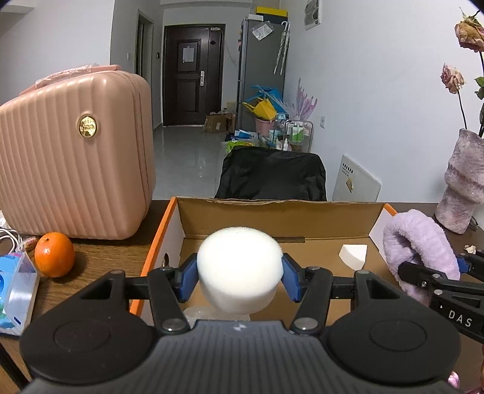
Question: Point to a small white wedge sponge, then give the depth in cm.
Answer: [352, 255], 28.3 centimeters

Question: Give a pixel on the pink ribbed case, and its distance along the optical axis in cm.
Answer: [76, 158], 21.8 centimeters

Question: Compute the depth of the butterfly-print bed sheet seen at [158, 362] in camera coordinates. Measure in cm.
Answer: No butterfly-print bed sheet in this image.

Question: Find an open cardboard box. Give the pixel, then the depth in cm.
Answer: [272, 218], 31.7 centimeters

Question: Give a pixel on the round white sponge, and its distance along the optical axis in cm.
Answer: [239, 267], 12.1 centimeters

